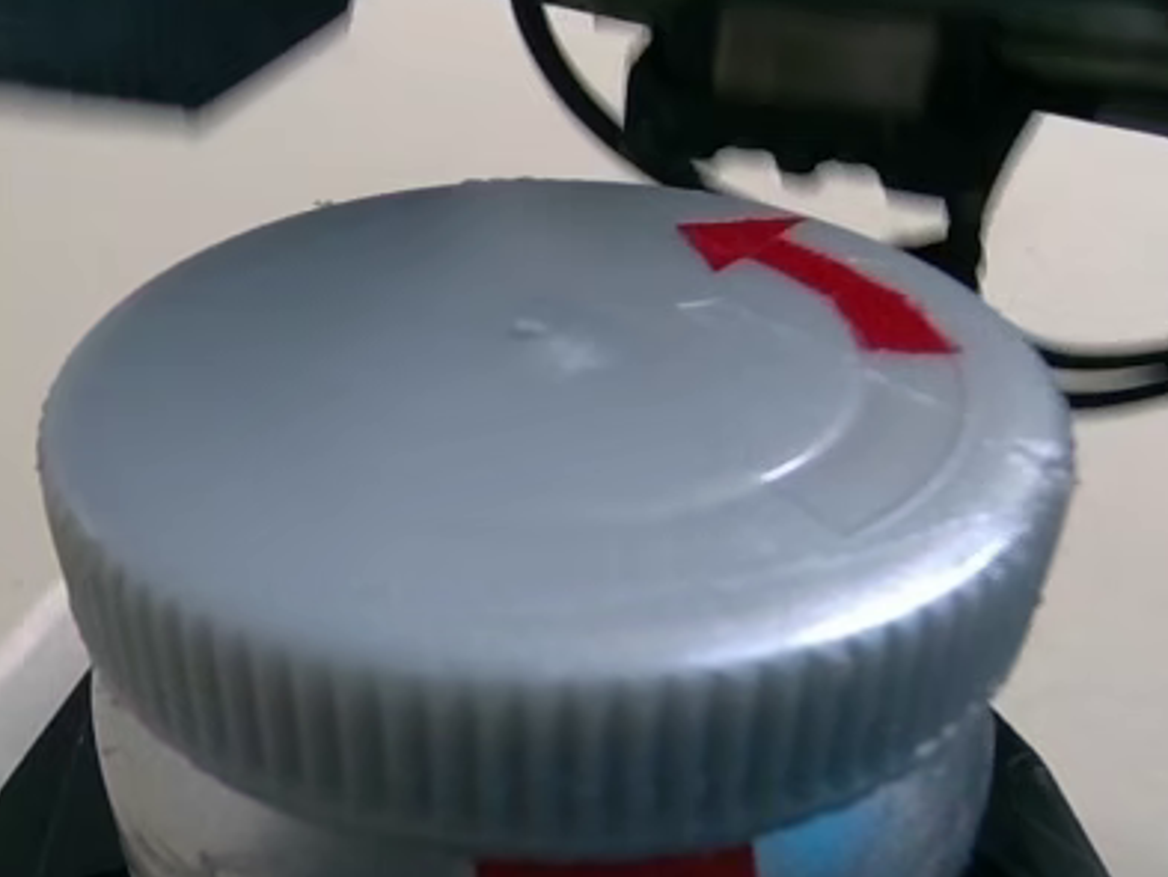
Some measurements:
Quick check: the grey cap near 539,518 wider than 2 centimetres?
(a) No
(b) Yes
b
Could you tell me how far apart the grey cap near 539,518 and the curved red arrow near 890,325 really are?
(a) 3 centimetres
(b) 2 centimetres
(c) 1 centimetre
a
